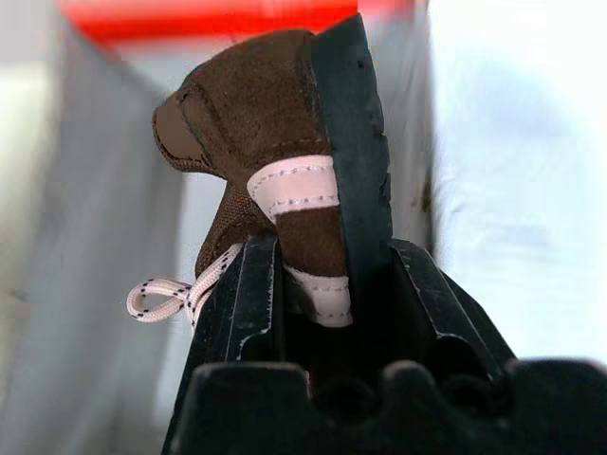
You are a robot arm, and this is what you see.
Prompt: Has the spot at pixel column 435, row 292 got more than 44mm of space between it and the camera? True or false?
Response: true

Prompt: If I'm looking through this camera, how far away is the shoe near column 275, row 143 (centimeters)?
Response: 7.6cm

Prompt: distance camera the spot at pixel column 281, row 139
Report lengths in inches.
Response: 3.0in

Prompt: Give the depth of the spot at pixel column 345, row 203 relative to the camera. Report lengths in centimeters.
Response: 7.4cm

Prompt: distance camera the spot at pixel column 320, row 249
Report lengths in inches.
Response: 3.0in

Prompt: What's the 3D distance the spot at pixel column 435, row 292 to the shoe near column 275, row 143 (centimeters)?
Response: 4.2cm

